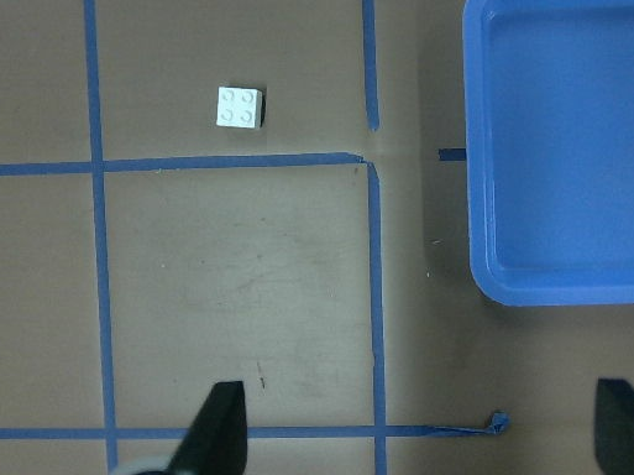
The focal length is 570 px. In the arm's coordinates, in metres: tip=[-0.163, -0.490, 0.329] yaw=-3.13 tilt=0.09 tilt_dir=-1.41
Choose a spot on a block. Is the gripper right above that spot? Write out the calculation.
Block: at (240, 106)
Where the gripper would land: (401, 236)
Offset right in the picture: about -0.134 m
Offset up in the picture: about 0.113 m
Picture right, in the arm's axes = (cos(yaw), sin(yaw)) = (cos(-3.13), sin(-3.13)) = (-1.000, -0.012)
Picture up, in the arm's axes = (-sin(yaw), cos(yaw)) = (0.012, -1.000)
Move = offset right * picture right + offset up * picture up = -0.134 * (-1.000, -0.012) + 0.113 * (0.012, -1.000) = (0.135, -0.111) m
Goal = tip + move = (-0.163, -0.490) + (0.135, -0.111) = (-0.028, -0.601) m
Distance to move = sqrt(0.135^2 + (-0.111)^2) = 0.175 m
Lined up (within 0.02 m)? 0.175 >= 0.02, so no
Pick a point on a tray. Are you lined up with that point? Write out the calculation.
Tray: at (618, 79)
Where the gripper would land: (401, 236)
Offset right in the picture: about 0.184 m
Offset up in the picture: about 0.129 m
Picture right, in the arm's axes = (cos(yaw), sin(yaw)) = (cos(-3.13), sin(-3.13)) = (-1.000, -0.012)
Picture up, in the arm's axes = (-sin(yaw), cos(yaw)) = (0.012, -1.000)
Move = offset right * picture right + offset up * picture up = 0.184 * (-1.000, -0.012) + 0.129 * (0.012, -1.000) = (-0.182, -0.131) m
Goal = tip + move = (-0.163, -0.490) + (-0.182, -0.131) = (-0.345, -0.621) m
Distance to move = sqrt((-0.182)^2 + (-0.131)^2) = 0.224 m
Lined up (within 0.02 m)? 0.224 >= 0.02, so no
